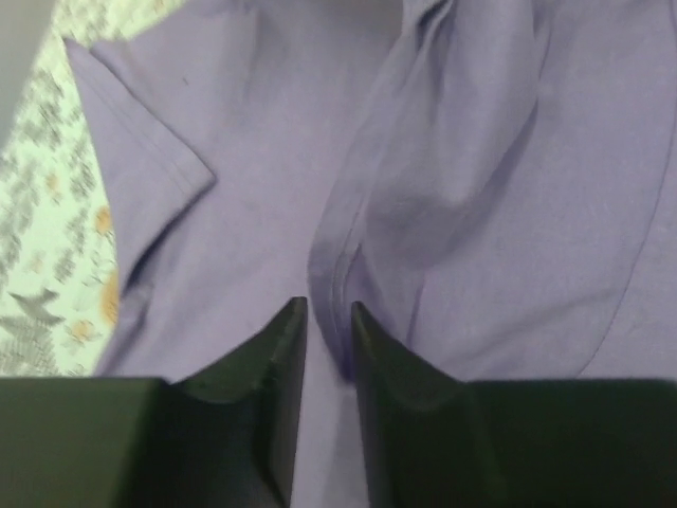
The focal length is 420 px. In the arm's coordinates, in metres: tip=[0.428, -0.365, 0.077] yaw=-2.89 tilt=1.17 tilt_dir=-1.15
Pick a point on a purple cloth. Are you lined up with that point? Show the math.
Purple cloth: at (461, 169)
Spot straight below the gripper: (346, 315)
Error right in the image ≈ 0.049 m
Error up in the image ≈ 0.055 m
Image right, in the arm's axes = (cos(yaw), sin(yaw)) = (cos(-2.89), sin(-2.89)) = (-0.969, -0.249)
Image up, in the arm's axes = (-sin(yaw), cos(yaw)) = (0.249, -0.969)
Move = error right · image right + error up · image up = 0.049 · (-0.969, -0.249) + 0.055 · (0.249, -0.969) = (-0.034, -0.065) m
Goal = tip + move = (0.428, -0.365) + (-0.034, -0.065) = (0.394, -0.430) m
Distance to move = √((-0.034)² + (-0.065)²) = 0.073 m
Lined up (within 0.02 m)? 0.073 ≥ 0.02, so no
